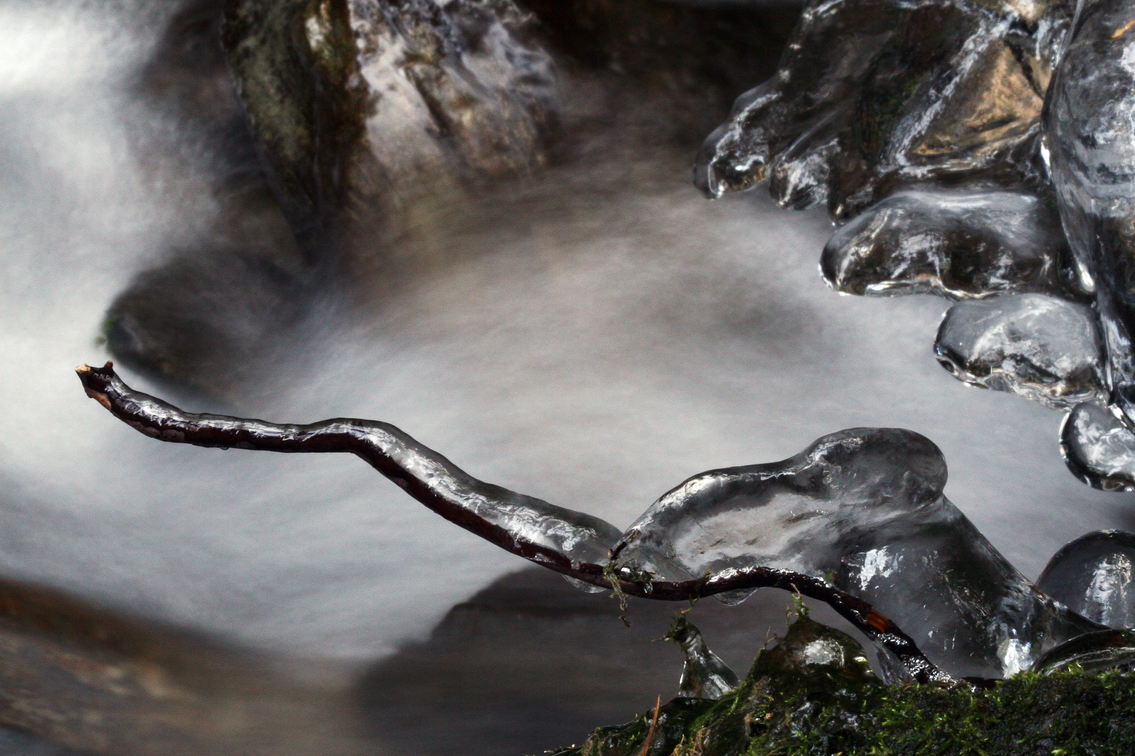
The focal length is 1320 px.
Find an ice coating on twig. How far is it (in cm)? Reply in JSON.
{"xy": [485, 505], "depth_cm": 44.5}
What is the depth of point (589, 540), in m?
0.440
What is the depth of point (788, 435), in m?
0.629
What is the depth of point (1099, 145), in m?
0.453
